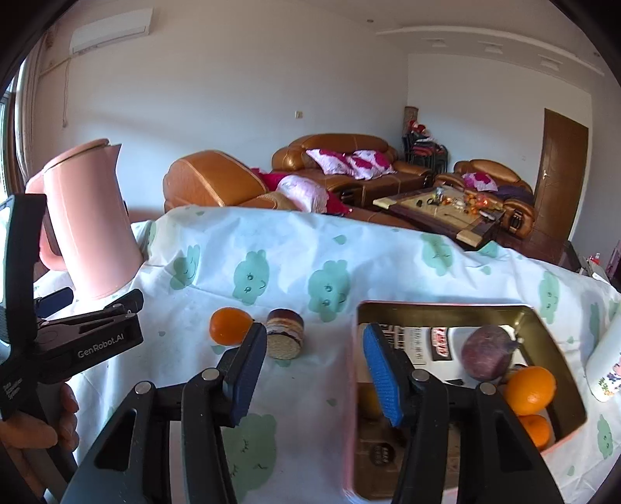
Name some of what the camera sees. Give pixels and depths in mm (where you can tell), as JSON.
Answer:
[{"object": "white bottle", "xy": [607, 368]}, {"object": "gold tin box", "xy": [446, 307], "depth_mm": 185}, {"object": "loose orange", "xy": [229, 325], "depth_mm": 193}, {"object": "purple fruit", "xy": [486, 355], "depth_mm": 141}]

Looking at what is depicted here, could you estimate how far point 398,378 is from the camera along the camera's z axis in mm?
78

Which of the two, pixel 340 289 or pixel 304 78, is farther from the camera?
pixel 304 78

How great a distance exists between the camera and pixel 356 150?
109.38 inches

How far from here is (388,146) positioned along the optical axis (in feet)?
10.796

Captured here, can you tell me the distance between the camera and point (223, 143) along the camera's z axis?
6.682 ft

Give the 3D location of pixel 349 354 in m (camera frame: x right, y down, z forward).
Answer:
(0.031, 0.074, 0.193)

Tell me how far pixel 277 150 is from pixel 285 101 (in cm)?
61.4

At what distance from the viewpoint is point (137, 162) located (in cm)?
154.8

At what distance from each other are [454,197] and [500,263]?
6.473ft

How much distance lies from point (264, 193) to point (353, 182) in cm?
124.4

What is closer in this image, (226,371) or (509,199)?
(226,371)

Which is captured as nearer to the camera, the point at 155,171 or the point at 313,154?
the point at 155,171

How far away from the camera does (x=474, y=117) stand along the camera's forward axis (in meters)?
2.730

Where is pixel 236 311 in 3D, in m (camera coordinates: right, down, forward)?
(-0.069, 0.040, 0.204)

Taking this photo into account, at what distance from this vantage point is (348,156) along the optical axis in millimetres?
2549

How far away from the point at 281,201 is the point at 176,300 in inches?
35.92

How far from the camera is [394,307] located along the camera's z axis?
18.9 cm
